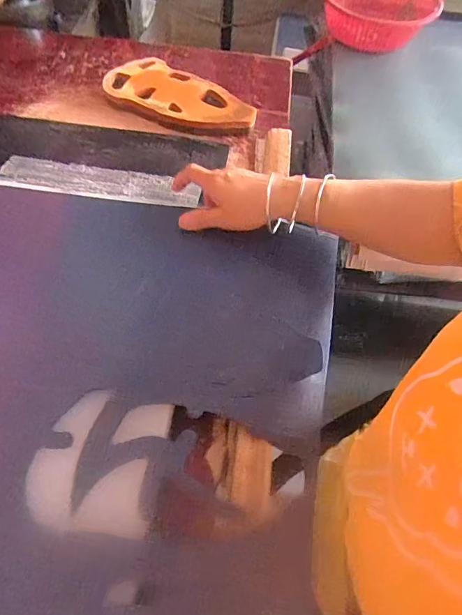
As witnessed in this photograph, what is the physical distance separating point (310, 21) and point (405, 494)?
1948mm

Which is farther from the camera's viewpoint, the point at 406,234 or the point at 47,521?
the point at 406,234

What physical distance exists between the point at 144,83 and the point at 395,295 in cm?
85.2

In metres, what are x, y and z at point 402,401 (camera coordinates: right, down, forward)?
(0.119, 0.065, 0.288)

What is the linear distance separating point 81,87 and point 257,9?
4.183ft

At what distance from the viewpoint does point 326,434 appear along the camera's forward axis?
47.8 cm

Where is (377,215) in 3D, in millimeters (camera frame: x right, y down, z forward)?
(145, -91, 410)

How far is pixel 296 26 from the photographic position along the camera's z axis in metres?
1.729

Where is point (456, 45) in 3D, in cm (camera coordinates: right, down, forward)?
(74.7, -87.0, 137.1)

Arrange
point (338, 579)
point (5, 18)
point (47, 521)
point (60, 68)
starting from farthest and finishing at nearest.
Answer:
point (5, 18) → point (60, 68) → point (338, 579) → point (47, 521)

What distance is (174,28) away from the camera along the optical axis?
1.897 metres

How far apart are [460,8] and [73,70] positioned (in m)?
1.410

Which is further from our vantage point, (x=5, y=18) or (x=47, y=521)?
(x=5, y=18)

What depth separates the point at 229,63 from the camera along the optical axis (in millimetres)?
740

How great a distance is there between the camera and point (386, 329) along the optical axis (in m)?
1.214

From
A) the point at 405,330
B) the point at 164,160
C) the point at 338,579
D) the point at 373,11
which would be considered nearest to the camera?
the point at 338,579

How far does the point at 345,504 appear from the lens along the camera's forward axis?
360mm

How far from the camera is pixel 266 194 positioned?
413 mm

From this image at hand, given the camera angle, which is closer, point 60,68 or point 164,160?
point 164,160

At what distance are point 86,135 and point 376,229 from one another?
1.417 feet

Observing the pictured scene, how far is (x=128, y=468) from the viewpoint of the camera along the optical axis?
1.052ft

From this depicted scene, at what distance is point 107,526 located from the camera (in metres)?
0.301

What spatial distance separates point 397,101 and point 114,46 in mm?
963
